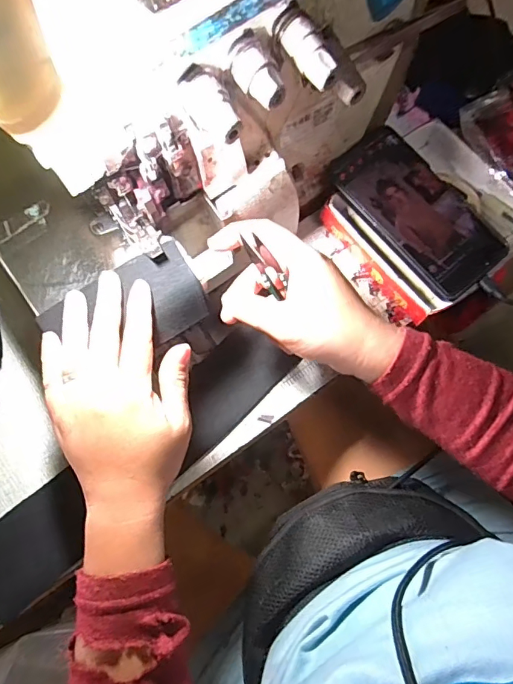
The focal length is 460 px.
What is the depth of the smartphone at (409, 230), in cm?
41.6
